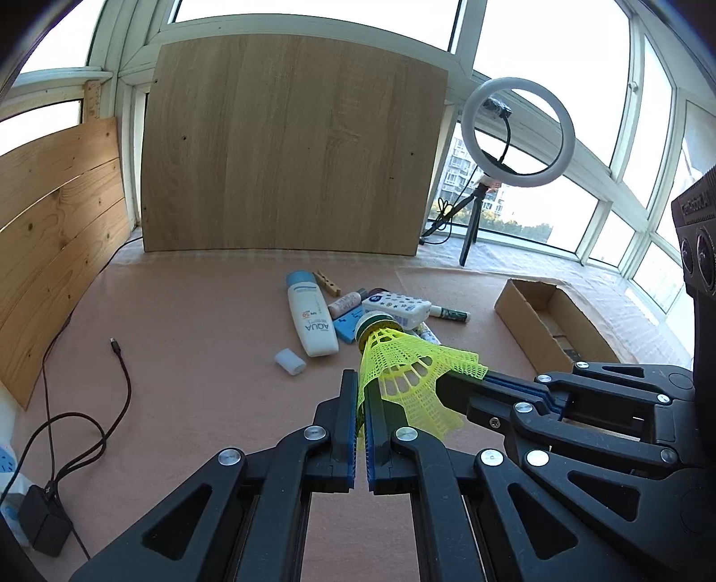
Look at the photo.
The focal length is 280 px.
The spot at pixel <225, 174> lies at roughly 38.9 cm from the camera.
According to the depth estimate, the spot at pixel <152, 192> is 35.6 cm from the camera.
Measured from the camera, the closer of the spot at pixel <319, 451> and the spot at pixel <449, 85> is the spot at pixel <319, 451>.
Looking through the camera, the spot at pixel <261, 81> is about 32.3 cm away.
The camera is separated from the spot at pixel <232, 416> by 22.7 cm.
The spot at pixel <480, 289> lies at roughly 50.8 cm from the camera.
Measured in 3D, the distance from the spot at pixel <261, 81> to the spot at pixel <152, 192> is 26.9 cm.
